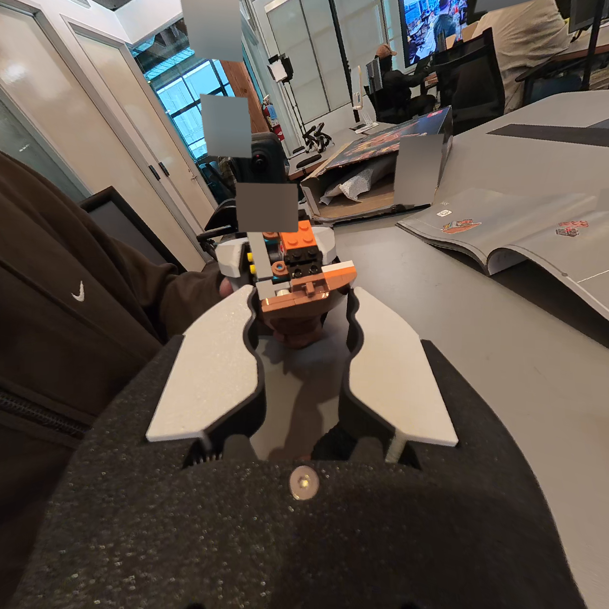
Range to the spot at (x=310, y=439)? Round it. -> The spot at (x=310, y=439) sits about 19 centimeters away.
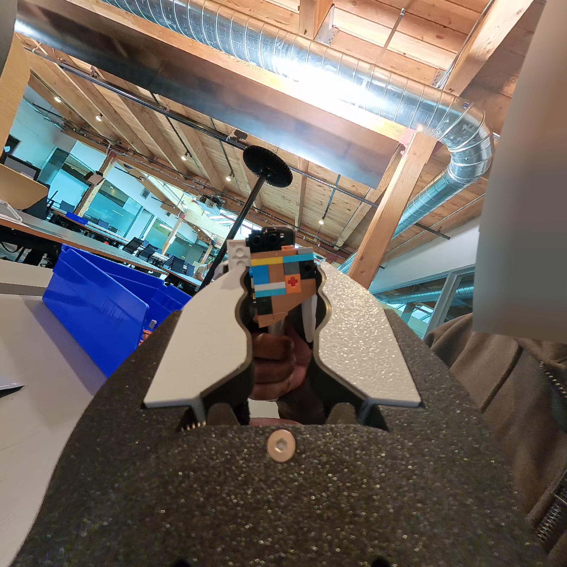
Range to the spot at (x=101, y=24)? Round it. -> The spot at (x=101, y=24) sits about 248 centimeters away.
